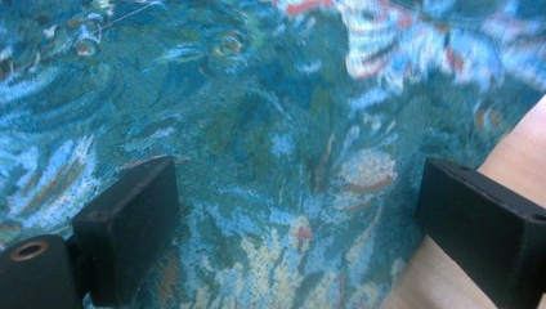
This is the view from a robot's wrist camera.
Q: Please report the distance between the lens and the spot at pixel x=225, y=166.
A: 10.8 cm
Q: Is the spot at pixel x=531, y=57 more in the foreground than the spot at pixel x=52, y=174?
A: No
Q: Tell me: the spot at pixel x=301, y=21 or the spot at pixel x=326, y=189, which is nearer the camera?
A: The spot at pixel x=326, y=189
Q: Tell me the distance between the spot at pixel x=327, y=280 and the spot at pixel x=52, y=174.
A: 10.9 cm
